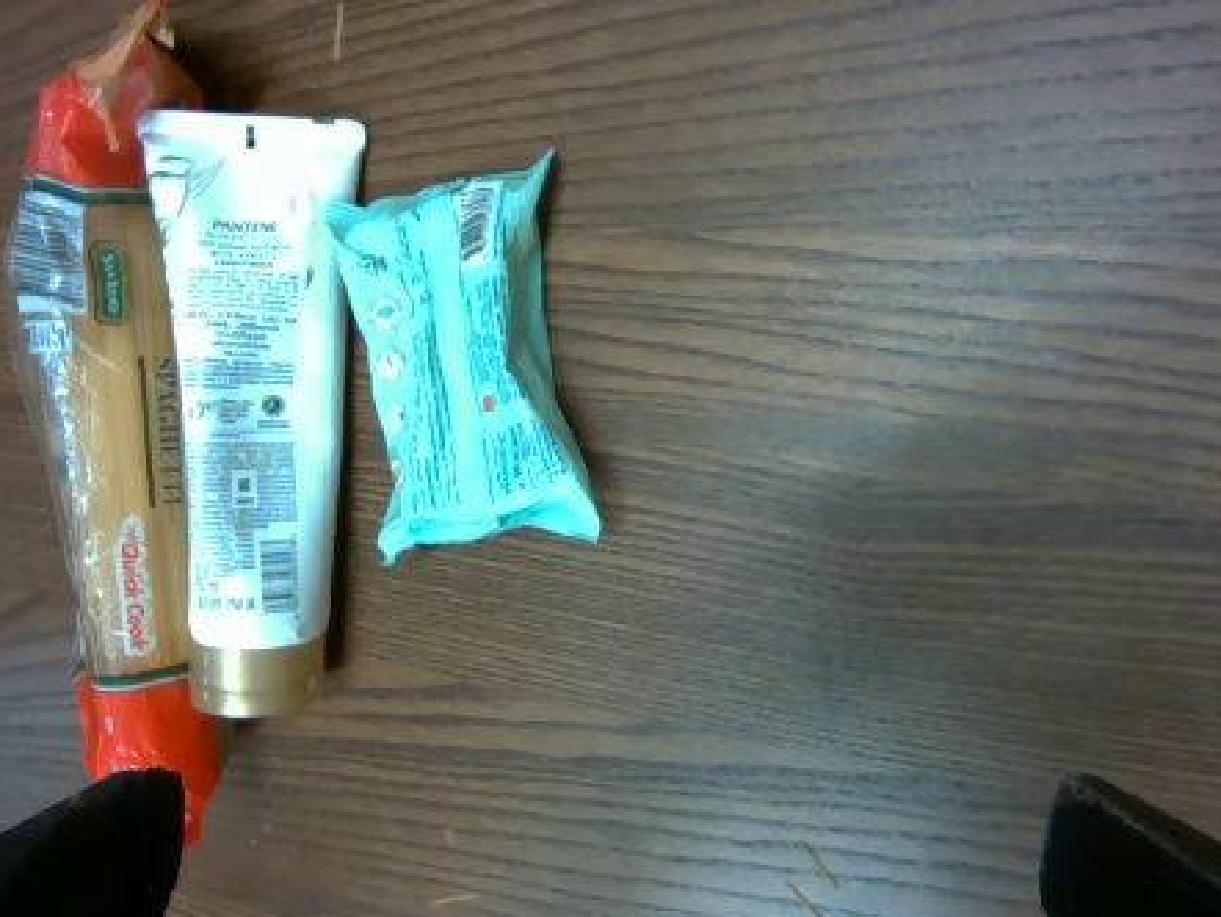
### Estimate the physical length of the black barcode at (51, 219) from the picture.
I'd put the black barcode at (51, 219) at 3.7 cm.

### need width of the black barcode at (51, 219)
2.4 cm, roughly.

